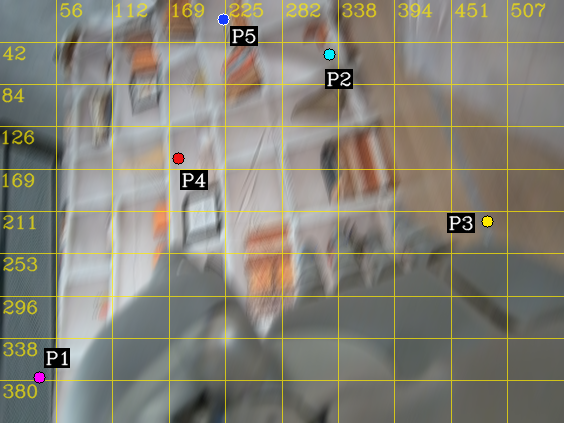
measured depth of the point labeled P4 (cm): 70.6
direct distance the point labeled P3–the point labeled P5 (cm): 83.4
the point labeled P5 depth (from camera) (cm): 78.1
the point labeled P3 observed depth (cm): 23.0
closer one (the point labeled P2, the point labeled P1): point labeled P2
